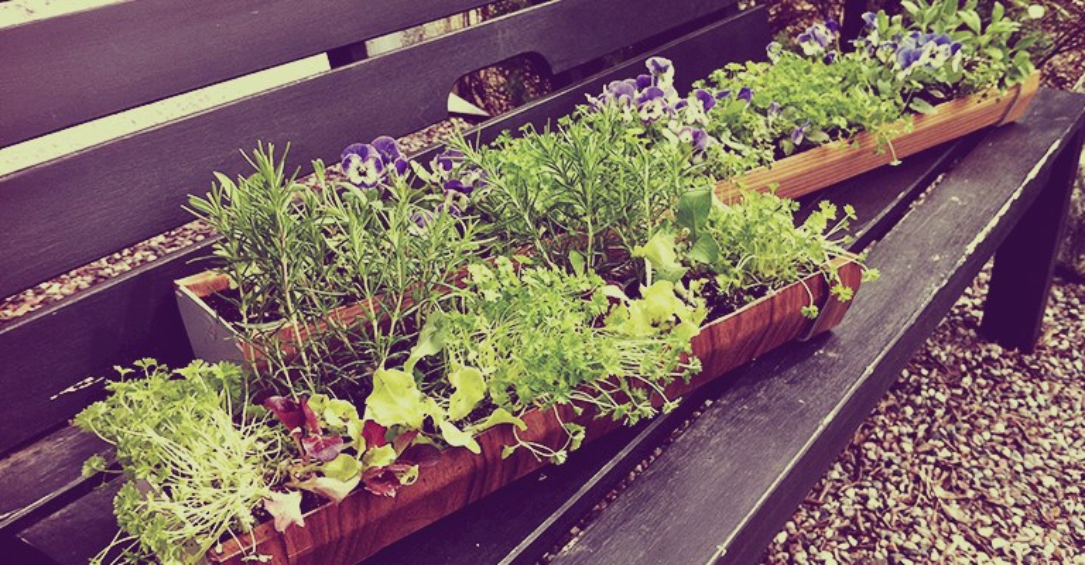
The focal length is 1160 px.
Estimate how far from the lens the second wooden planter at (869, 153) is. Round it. About 119 cm.
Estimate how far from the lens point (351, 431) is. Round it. About 70 cm.
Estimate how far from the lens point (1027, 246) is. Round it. About 156 cm.
